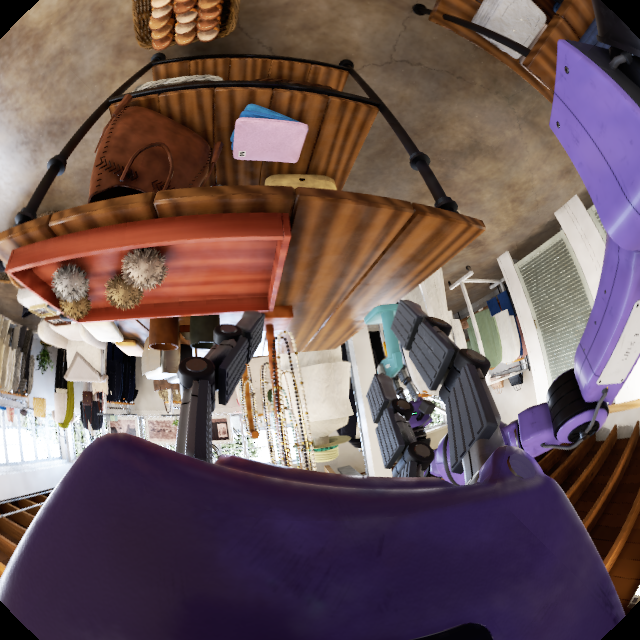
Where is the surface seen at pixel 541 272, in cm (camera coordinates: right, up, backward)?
(266.1, 57.1, -223.4)

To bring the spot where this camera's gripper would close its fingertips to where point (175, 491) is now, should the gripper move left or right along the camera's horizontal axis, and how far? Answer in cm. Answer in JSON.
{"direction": "left", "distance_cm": 1.9}

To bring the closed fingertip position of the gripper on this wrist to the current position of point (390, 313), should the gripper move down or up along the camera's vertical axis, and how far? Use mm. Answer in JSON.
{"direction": "up", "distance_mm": 34}

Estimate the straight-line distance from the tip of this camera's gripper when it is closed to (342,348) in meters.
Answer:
2.270

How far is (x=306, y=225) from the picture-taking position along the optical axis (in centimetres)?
36.3

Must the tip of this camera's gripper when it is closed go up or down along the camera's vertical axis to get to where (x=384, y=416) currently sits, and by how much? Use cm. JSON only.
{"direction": "down", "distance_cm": 3.5}

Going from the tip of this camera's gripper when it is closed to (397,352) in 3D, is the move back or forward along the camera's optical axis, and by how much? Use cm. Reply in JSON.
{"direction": "forward", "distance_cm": 41.6}

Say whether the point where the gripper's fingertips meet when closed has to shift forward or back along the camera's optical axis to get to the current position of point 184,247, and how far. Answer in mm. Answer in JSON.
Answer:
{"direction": "forward", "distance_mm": 193}

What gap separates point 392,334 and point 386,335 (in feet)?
0.049

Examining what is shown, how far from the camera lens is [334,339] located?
1103 millimetres

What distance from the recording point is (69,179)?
877 mm

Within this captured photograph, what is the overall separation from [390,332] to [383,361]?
85 mm

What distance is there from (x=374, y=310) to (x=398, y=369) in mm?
150

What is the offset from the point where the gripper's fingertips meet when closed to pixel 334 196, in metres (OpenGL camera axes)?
(0.017, 0.187, -0.176)

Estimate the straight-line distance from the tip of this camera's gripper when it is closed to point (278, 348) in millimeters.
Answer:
348

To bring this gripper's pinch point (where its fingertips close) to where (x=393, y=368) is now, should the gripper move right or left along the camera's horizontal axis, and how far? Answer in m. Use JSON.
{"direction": "right", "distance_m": 0.167}

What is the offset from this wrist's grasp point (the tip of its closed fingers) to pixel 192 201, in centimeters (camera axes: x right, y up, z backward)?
(-16.2, 16.8, -12.5)

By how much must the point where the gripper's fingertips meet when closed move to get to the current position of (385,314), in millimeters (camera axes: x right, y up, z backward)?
(151, 32, -441)

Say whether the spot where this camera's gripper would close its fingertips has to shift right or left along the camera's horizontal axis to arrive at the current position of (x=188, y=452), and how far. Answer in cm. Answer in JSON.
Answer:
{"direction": "left", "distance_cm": 3.7}

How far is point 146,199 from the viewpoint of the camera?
0.250 metres
